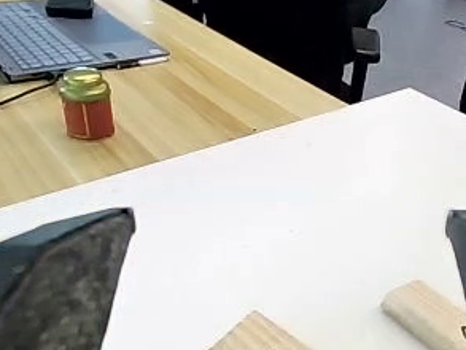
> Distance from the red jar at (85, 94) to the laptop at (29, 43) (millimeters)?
approx 274 millimeters
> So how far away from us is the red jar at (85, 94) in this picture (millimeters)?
Roughly 535 millimeters.
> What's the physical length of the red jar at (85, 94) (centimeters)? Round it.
My estimate is 8 centimeters.
